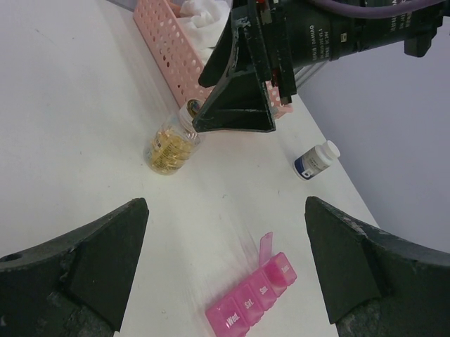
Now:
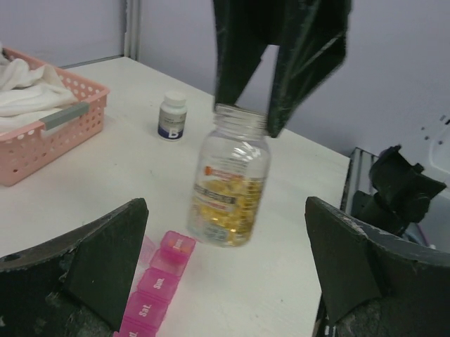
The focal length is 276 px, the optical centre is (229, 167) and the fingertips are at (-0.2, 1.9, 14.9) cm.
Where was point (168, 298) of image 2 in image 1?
[264, 306]
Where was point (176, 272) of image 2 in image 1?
[274, 289]
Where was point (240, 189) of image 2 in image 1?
out of view
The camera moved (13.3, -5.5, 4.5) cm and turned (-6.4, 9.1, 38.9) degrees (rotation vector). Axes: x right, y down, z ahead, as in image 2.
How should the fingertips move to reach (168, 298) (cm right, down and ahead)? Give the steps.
In image 1: (264, 306)
Lens distortion: small
Without the rotation = (264, 306) rotated by (6.4, -9.1, -38.9) degrees = (287, 233)
Parallax in x = 287 - 168 = 119 px
Pixels from centre = 287 - 229 = 58 px
Depth = (focal length * move right - pixels from centre * move ahead) / parallax = (276 * 13.3 - 58 * 4.5) / 119 = (3670.8 - 261) / 119 = 3409.8 / 119 = 28.7 cm
Right of the camera = (x - centre x) * depth / focal length = (168 - 229) * 28.7 / 276 = -6.3 cm
Down from the camera = (y - centre y) * depth / focal length = (298 - 167) * 28.7 / 276 = 13.6 cm
From the fingertips = (right, down, depth) - fingertips = (-6.3, 13.6, 28.7) - (-0.2, 1.9, 14.9) = (-6.1, 11.7, 13.8) cm
Between the fingers? no
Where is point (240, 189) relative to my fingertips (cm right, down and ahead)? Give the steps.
In image 1: out of view, so can't triangulate
Depth ≈ 17.6 cm
Right of the camera = (x - centre x) * depth / focal length = (240 - 229) * 17.6 / 276 = 0.7 cm
Down from the camera = (y - centre y) * depth / focal length = (189 - 167) * 17.6 / 276 = 1.4 cm
From the fingertips = (right, down, depth) - fingertips = (0.7, 1.4, 17.6) - (-0.2, 1.9, 14.9) = (0.9, -0.5, 2.7) cm
Between the fingers? no
